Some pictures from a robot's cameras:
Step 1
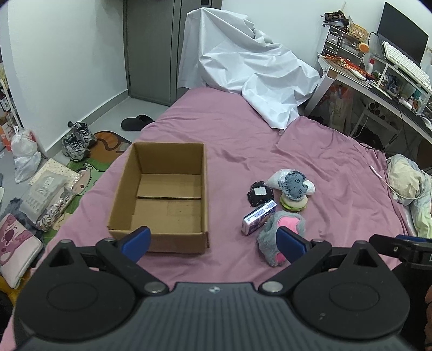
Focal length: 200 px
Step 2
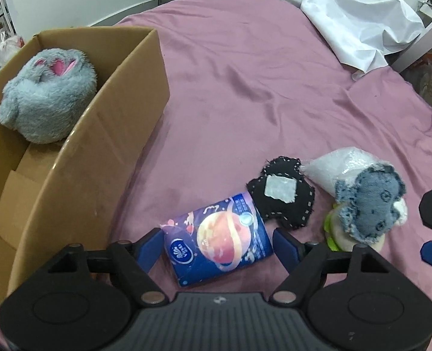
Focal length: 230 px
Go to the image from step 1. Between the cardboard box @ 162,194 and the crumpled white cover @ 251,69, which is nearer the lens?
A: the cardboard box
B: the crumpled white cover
A

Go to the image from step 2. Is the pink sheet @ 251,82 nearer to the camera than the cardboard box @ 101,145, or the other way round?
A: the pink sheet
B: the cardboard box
B

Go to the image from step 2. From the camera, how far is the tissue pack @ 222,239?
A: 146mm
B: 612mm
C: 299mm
A

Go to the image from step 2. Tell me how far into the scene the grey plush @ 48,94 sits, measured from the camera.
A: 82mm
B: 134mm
B

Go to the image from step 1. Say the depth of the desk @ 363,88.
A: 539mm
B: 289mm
A

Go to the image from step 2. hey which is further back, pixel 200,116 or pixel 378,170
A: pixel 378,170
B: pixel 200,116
B

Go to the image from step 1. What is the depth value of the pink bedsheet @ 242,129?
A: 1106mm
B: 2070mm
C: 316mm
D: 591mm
D

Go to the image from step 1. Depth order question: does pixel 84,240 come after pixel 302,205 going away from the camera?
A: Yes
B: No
B

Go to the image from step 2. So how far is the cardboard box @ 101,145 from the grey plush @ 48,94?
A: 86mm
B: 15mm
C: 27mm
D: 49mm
A

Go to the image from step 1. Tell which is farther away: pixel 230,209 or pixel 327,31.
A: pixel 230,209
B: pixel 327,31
B

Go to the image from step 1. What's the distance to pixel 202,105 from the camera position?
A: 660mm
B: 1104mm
A

